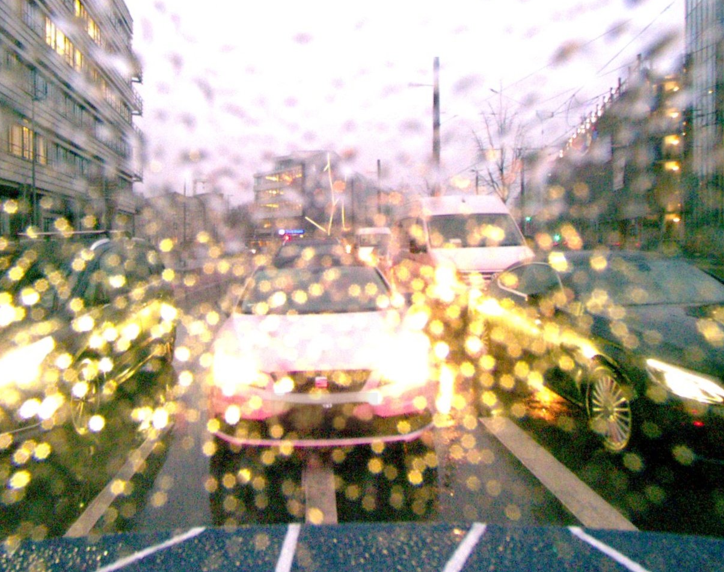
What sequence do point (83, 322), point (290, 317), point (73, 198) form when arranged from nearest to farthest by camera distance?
point (83, 322)
point (290, 317)
point (73, 198)

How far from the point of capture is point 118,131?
40.1 metres

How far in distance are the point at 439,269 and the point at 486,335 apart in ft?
11.6

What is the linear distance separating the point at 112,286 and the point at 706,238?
65.2 metres

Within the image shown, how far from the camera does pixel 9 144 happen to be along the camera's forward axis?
21796mm

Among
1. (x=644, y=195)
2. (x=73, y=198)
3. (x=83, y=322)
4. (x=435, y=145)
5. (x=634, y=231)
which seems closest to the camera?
(x=83, y=322)

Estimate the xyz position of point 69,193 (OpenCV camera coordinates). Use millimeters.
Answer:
(-16838, -5266, 29244)

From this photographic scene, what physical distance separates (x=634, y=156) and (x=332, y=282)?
8082 cm

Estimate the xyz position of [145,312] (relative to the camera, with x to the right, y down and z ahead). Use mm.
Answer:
(-2498, 303, 6038)

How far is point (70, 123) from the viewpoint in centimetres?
2921

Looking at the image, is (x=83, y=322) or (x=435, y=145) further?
(x=435, y=145)

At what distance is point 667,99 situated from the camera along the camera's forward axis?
2711 inches

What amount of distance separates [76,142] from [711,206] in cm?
5762

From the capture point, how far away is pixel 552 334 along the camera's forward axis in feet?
16.6

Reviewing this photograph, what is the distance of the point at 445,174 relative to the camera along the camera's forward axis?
28.3 meters

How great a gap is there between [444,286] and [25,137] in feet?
76.6

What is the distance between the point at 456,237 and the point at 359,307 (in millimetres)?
5526

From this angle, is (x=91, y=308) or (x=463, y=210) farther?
(x=463, y=210)

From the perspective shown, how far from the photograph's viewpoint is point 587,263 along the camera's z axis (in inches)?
1533

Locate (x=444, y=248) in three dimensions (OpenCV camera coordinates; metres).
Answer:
(1.45, -0.71, 10.46)

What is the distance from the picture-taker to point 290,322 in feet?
19.3

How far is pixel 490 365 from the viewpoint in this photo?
6.52 meters

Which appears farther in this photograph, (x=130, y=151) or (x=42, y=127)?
(x=130, y=151)
